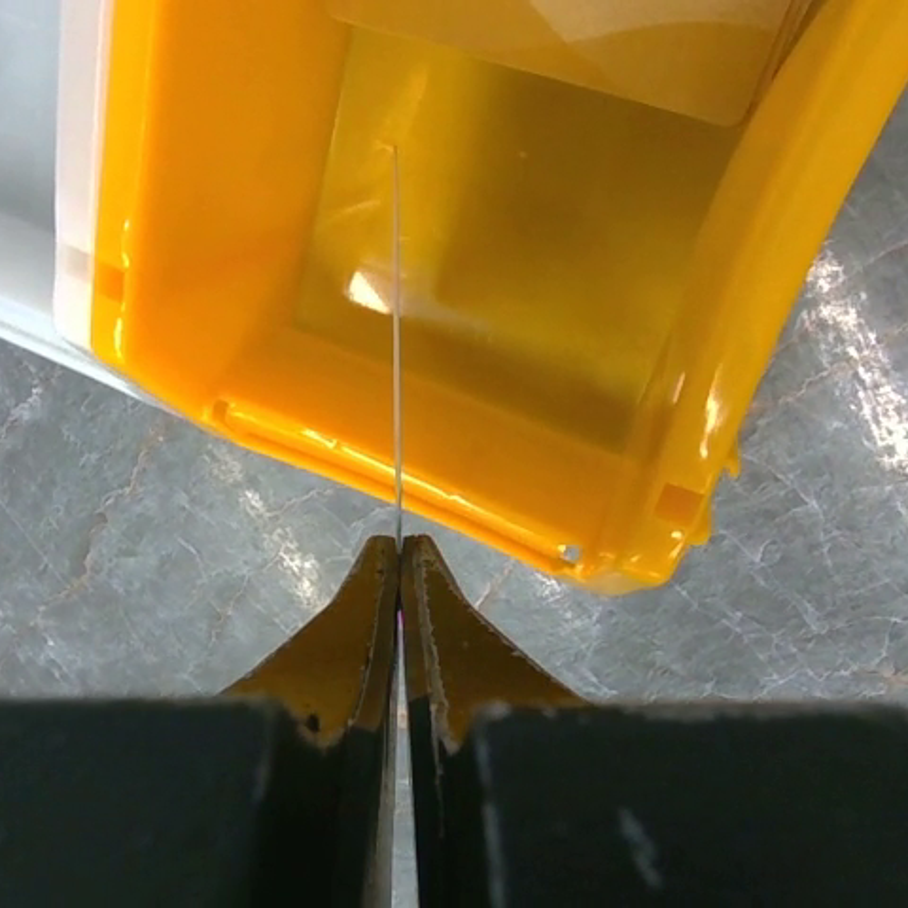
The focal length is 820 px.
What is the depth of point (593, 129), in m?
0.189
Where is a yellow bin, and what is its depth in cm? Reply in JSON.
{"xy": [615, 226], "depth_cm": 19.6}
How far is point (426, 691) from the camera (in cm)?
7.8
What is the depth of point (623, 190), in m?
0.192
